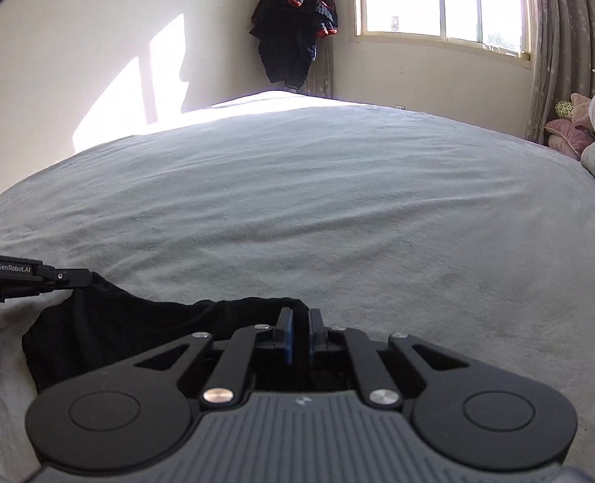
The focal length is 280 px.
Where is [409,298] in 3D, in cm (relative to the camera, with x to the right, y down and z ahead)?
(8.4, 4.3, 19.7)

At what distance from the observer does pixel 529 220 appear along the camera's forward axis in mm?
289

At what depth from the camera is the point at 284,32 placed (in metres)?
1.642

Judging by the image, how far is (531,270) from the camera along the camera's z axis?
0.684ft

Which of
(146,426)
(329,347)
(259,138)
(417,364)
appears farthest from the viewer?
(259,138)

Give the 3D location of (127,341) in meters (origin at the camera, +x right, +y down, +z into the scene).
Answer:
(-0.104, 0.061, 0.142)

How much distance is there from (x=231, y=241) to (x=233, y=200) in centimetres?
9.2

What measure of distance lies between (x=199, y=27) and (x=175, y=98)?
1.808 feet

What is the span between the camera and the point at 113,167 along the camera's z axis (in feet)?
1.748

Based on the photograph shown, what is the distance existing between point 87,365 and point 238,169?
36.2cm

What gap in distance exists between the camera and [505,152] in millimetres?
561

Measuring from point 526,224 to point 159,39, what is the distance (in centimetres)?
193.3

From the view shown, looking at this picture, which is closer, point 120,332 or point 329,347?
point 329,347

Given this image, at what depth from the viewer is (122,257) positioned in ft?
0.820

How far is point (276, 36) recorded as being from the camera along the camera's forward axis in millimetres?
1668

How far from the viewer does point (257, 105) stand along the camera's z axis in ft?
3.406

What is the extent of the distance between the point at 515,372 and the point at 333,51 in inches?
97.21

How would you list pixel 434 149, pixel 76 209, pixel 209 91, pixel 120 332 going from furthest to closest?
pixel 209 91, pixel 434 149, pixel 76 209, pixel 120 332

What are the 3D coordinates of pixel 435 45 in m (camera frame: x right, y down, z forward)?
(1.000, -1.438, 1.504)

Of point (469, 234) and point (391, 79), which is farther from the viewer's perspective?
point (391, 79)

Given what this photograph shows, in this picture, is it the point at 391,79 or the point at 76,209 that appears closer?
the point at 76,209

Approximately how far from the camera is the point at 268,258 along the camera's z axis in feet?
0.807

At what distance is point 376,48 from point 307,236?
2195mm
